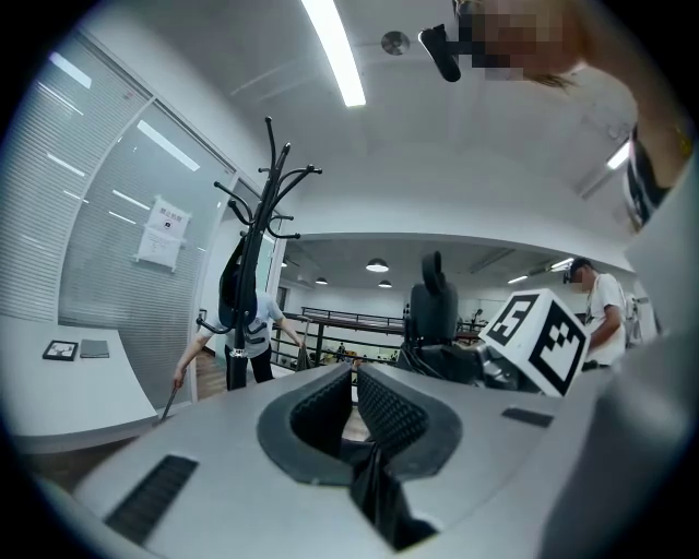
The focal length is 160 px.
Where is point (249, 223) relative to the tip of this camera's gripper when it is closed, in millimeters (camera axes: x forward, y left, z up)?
(316, 302, 221)

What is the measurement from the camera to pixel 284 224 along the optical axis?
233.4cm

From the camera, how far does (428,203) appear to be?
190.1 centimetres

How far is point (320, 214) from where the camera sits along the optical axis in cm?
232.3

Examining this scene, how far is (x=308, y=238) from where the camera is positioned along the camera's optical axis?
2.45 metres

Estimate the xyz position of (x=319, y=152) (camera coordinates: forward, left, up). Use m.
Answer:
(2.284, 0.496, 2.108)

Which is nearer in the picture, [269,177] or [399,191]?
[269,177]

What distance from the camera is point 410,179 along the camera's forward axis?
6.629ft

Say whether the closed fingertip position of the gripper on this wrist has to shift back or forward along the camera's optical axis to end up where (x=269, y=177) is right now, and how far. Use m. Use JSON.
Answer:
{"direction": "forward", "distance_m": 0.382}

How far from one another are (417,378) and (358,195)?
246.4 centimetres

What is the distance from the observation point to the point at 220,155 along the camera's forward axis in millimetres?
1144

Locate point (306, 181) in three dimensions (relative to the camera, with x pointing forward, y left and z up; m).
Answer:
(2.524, 0.740, 1.687)

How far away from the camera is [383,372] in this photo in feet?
0.28

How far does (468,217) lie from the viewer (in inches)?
68.26

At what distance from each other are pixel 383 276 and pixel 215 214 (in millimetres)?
3628

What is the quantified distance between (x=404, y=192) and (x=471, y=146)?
58.85 inches

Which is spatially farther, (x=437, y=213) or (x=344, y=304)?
(x=344, y=304)

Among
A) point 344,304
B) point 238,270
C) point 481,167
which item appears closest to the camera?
point 238,270

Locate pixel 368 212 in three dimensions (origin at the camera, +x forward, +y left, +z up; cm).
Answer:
(211.0, -25.6, 91.3)

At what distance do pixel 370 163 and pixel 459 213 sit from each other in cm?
151.2

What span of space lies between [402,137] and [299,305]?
457.6 centimetres

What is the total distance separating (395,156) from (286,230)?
204.3 cm

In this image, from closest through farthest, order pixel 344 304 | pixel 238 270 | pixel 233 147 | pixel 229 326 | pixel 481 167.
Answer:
pixel 229 326 < pixel 238 270 < pixel 233 147 < pixel 481 167 < pixel 344 304

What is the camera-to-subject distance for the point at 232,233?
227.5 centimetres

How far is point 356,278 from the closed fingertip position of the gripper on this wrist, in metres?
4.15

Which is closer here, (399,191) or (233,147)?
(233,147)

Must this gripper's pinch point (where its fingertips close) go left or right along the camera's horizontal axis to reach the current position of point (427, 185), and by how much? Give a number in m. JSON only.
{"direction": "right", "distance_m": 1.058}
